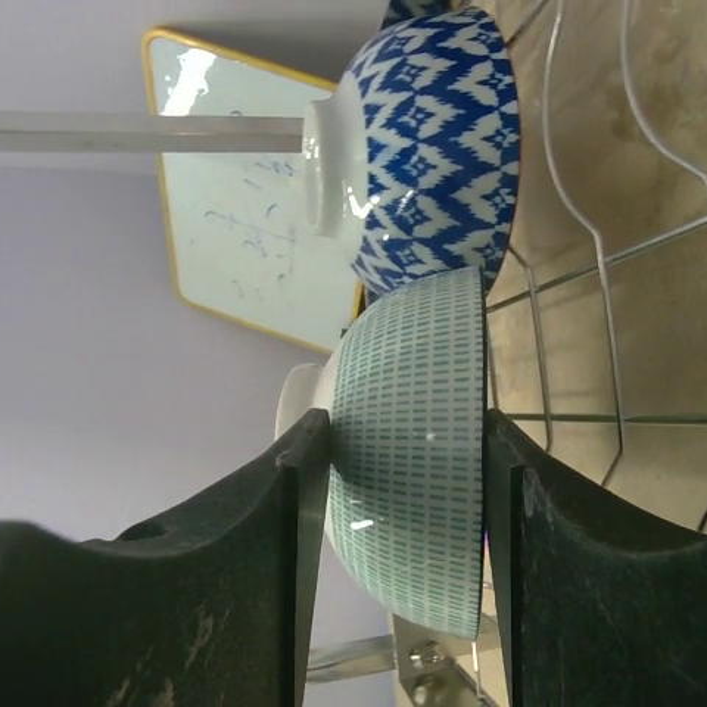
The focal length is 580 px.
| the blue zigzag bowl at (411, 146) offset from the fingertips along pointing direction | 8.4 centimetres |
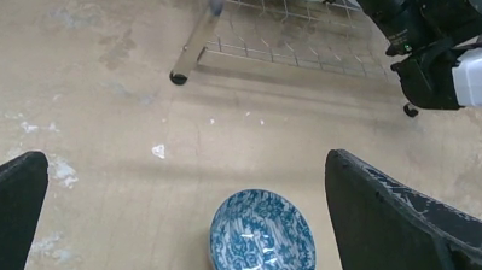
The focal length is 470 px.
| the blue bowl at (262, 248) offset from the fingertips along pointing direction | 13.1 centimetres |
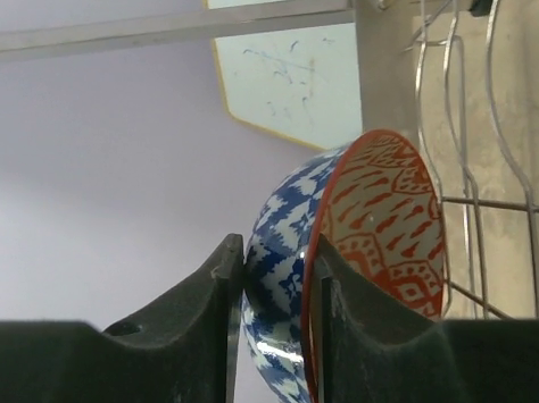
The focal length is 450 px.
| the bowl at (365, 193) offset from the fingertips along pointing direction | 4.4 centimetres |
